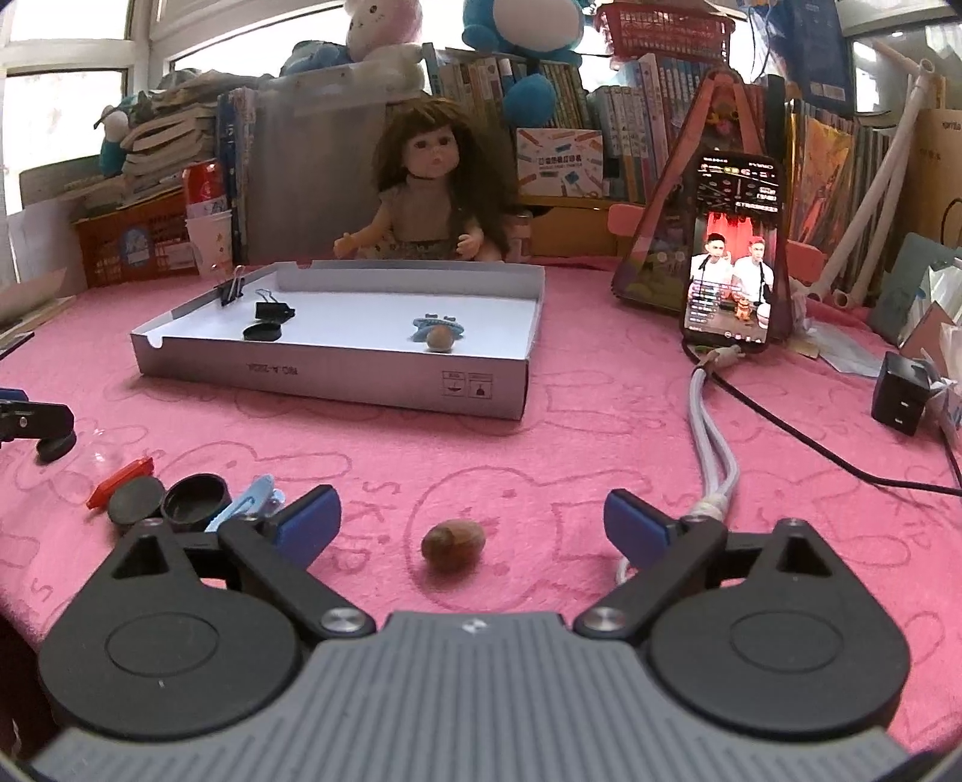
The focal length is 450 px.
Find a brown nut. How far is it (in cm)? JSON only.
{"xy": [453, 545], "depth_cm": 14.8}
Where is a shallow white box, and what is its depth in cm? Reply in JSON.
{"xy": [337, 376], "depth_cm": 24.9}
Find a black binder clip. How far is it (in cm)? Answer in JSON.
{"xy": [274, 310], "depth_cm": 37.1}
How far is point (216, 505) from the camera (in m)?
0.165
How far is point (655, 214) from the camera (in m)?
0.380
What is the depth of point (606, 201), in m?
0.556
